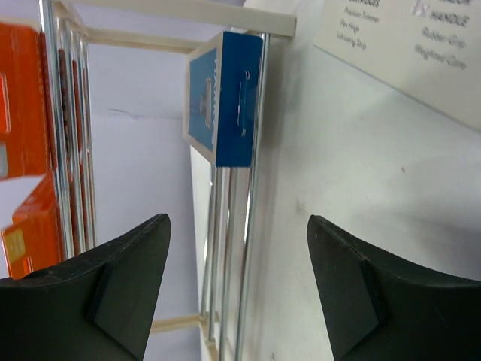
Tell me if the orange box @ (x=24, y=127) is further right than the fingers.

No

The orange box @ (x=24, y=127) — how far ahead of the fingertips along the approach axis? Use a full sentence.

The along-axis distance from the fingertips to the orange box @ (x=24, y=127) works out to 72 millimeters.

